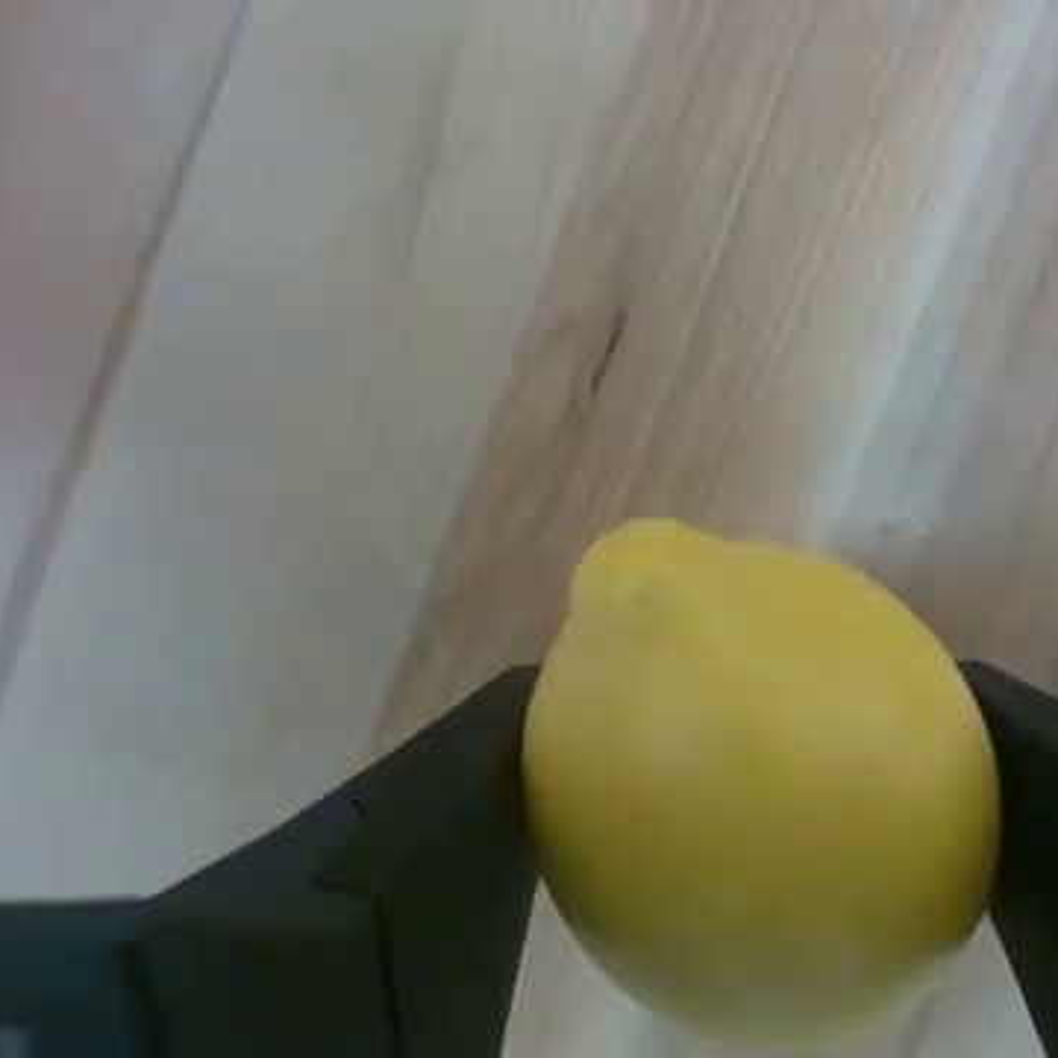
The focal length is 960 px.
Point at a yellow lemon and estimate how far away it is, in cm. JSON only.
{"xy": [759, 768], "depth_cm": 7.5}
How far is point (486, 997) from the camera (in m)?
0.080
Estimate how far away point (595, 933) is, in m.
0.080
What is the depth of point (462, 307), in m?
0.112
